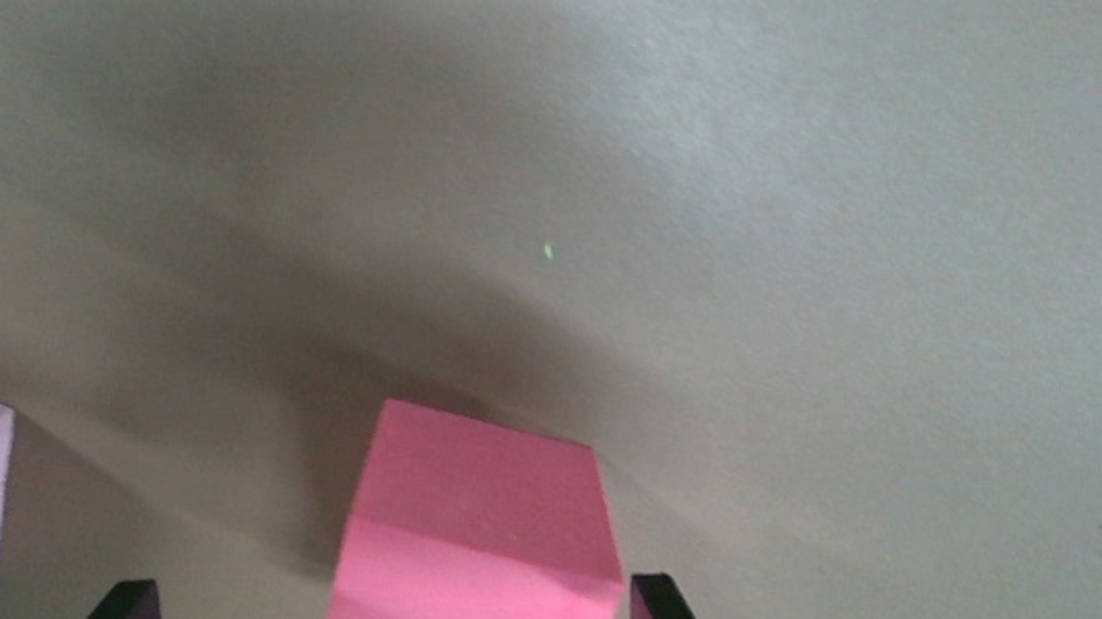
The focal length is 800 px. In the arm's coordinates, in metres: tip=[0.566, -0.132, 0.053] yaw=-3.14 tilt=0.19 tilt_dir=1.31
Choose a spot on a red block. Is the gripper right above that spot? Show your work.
Red block: at (469, 613)
Spot straight below the gripper: (398, 580)
Error right in the image ≈ 0.015 m
Error up in the image ≈ -0.008 m
Image right, in the arm's axes = (cos(yaw), sin(yaw)) = (cos(-3.14), sin(-3.14)) = (-1.000, -0.002)
Image up, in the arm's axes = (-sin(yaw), cos(yaw)) = (0.002, -1.000)
Move = error right × image right + error up × image up = 0.015 × (-1.000, -0.002) + (-0.008) × (0.002, -1.000) = (-0.015, 0.008) m
Goal = tip + move = (0.566, -0.132) + (-0.015, 0.008) = (0.551, -0.124) m
Length of the move = √((-0.015)² + 0.008²) = 0.017 m
Lined up (within 0.02 m)? 0.017 < 0.02, so yes
